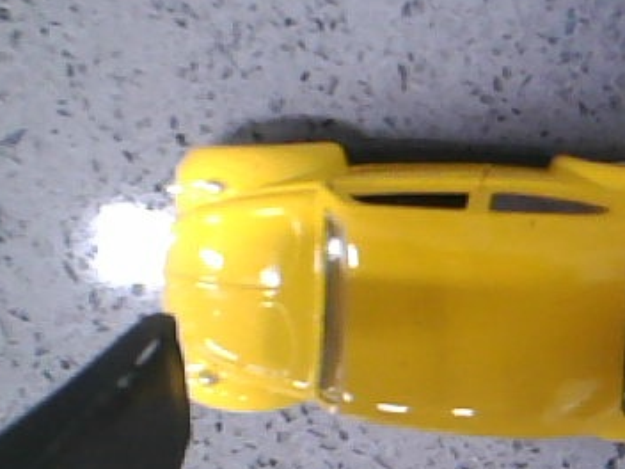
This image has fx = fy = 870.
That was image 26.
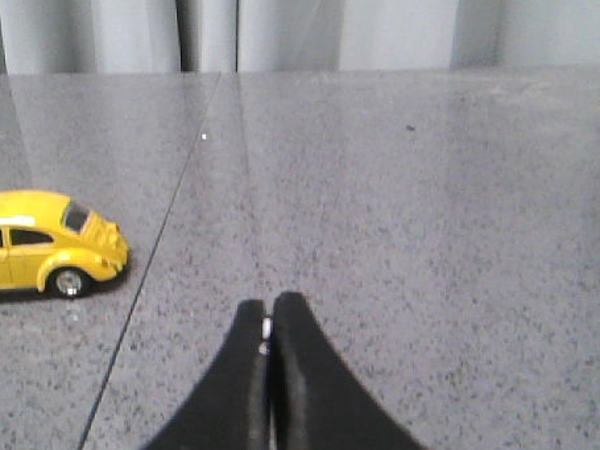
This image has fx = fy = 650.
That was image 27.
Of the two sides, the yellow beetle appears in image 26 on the right.
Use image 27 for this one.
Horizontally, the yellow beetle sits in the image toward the left.
